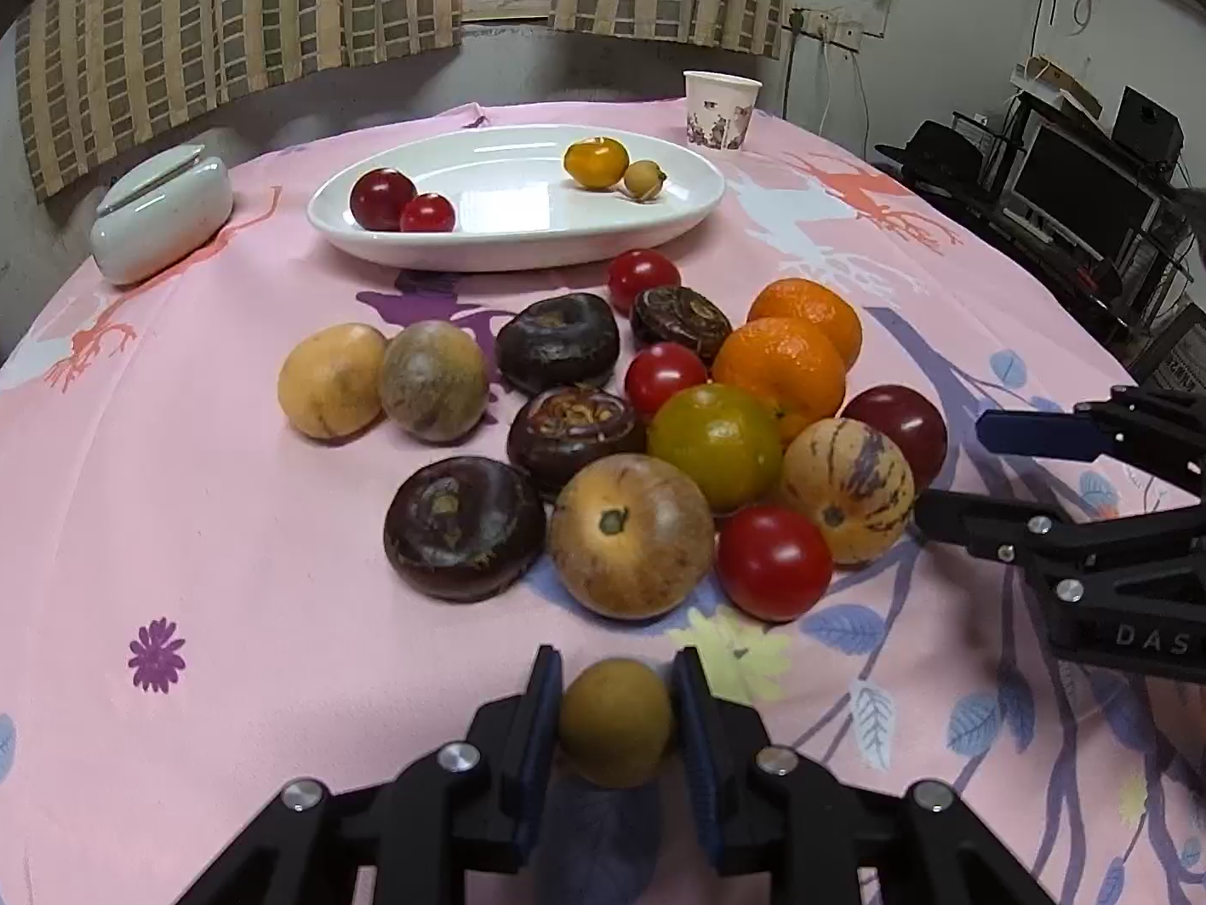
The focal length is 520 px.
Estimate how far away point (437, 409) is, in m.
0.153
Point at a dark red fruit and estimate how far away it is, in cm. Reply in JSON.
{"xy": [428, 211], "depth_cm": 22.1}
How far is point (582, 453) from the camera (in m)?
0.144
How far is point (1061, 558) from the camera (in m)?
0.097
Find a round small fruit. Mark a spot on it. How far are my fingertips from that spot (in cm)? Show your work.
Where the fingertips would meet: pixel (614, 663), depth: about 13.1 cm
Round small fruit: pixel (717, 433), depth: about 13.6 cm
Ahead = object depth - fingertip depth = 13.6 - 13.1 = 0.5 cm
Right of the fingertips: about 2.7 cm
Down from the fingertips: about -6.0 cm
Distance = sqrt(ahead^2 + right^2 + down^2) = sqrt(0.5^2 + 2.7^2 + (-6.0)^2) = 6.6 cm
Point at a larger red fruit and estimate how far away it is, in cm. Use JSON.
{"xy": [896, 410], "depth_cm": 15.0}
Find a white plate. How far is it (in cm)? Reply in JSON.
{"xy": [522, 214], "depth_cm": 27.1}
